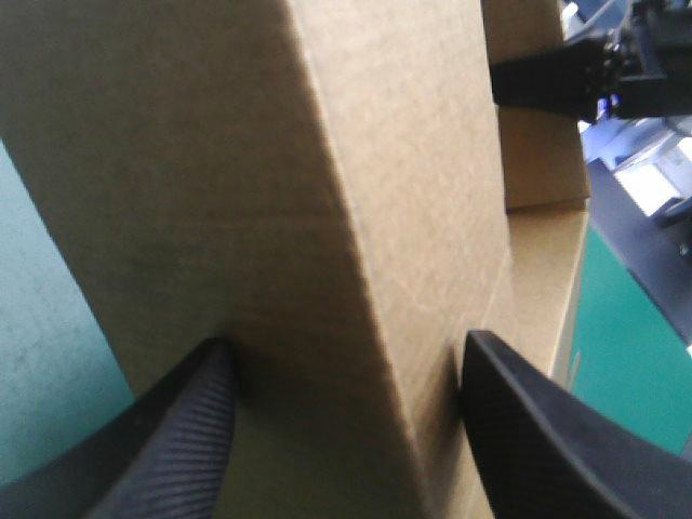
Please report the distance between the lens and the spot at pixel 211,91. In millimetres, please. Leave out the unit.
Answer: 89
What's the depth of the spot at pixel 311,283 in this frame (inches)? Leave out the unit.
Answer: 3.7
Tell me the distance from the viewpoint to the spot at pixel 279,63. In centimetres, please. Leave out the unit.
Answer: 7.9
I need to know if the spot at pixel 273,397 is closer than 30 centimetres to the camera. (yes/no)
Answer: Yes.
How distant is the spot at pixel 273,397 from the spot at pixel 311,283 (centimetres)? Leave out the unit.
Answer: 3.6
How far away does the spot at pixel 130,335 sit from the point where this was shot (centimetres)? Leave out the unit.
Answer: 14.4
